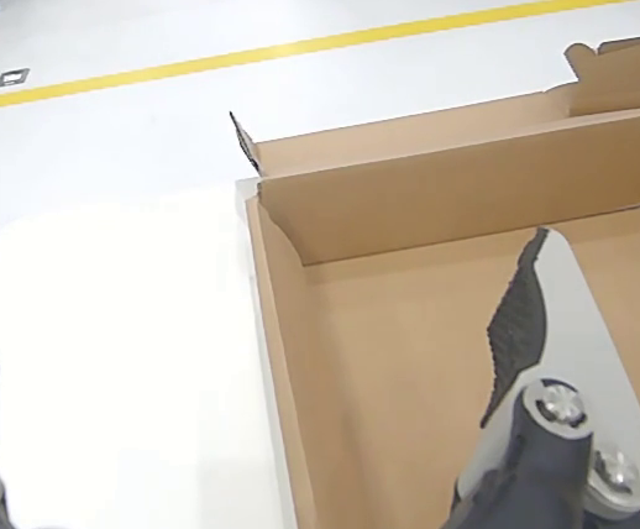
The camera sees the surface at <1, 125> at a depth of 6 feet.
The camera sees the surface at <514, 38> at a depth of 6 feet.
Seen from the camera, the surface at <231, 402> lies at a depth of 1 foot.
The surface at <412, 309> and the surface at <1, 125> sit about 6 feet from each other.
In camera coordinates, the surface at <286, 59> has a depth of 6 feet.
